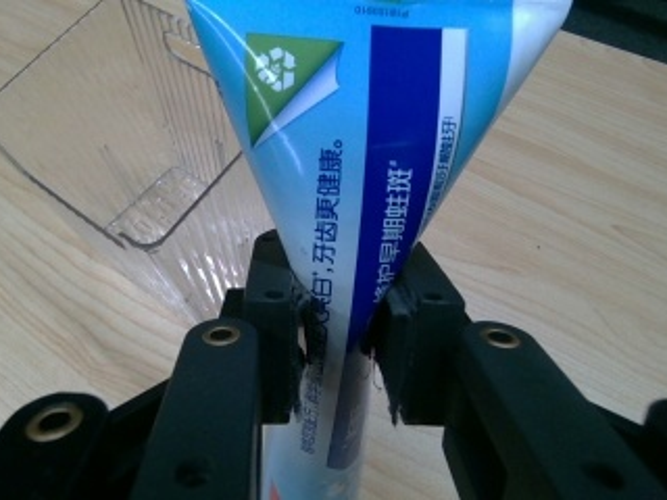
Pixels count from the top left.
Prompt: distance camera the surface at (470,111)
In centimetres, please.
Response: It's about 7 centimetres away.

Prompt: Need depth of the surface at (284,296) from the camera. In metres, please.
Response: I'd say 0.08 metres.

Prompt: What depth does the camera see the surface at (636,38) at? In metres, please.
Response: Somewhere near 1.38 metres.

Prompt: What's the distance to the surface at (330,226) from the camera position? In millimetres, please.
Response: Roughly 75 millimetres from the viewpoint.

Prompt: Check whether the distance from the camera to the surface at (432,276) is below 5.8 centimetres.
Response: no

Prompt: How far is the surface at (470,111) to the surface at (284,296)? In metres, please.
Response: That's roughly 0.04 metres.

